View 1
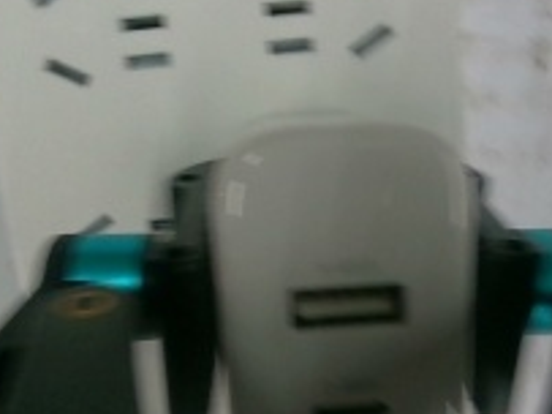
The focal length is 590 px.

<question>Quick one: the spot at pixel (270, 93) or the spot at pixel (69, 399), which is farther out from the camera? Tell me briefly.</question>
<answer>The spot at pixel (270, 93).</answer>
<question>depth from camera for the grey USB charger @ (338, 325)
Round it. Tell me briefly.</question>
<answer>Roughly 9 cm.</answer>
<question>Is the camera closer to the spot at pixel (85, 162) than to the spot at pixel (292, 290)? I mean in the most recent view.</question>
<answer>nope</answer>
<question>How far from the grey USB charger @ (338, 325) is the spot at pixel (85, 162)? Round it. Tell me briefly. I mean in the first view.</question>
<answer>Looks like 5 cm.</answer>
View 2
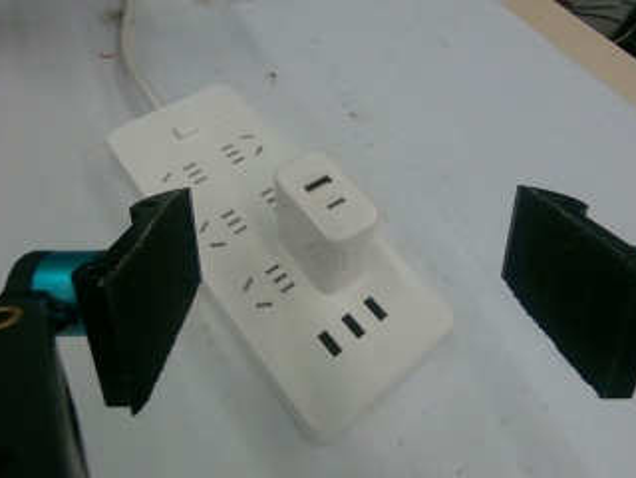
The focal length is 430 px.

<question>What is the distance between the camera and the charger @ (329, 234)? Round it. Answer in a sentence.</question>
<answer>The charger @ (329, 234) sits about 17 cm away.</answer>
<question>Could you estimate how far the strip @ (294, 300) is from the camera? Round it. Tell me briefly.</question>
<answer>Depth: 21 cm.</answer>
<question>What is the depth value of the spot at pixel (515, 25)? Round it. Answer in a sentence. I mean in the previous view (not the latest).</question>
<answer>The spot at pixel (515, 25) sits about 13 cm away.</answer>
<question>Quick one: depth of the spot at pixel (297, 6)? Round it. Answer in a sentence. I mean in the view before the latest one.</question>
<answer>The spot at pixel (297, 6) sits about 10 cm away.</answer>
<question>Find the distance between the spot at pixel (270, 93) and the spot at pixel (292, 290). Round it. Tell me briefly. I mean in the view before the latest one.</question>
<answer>Just about 4 cm.</answer>
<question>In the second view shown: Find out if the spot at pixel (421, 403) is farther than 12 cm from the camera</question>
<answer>yep</answer>
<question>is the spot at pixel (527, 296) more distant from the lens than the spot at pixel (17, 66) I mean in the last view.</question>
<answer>nope</answer>
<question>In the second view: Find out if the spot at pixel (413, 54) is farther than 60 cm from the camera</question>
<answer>nope</answer>
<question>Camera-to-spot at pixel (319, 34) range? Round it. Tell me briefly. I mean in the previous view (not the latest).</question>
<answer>About 10 cm.</answer>
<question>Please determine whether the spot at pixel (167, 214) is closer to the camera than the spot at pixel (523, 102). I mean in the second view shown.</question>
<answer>yep</answer>
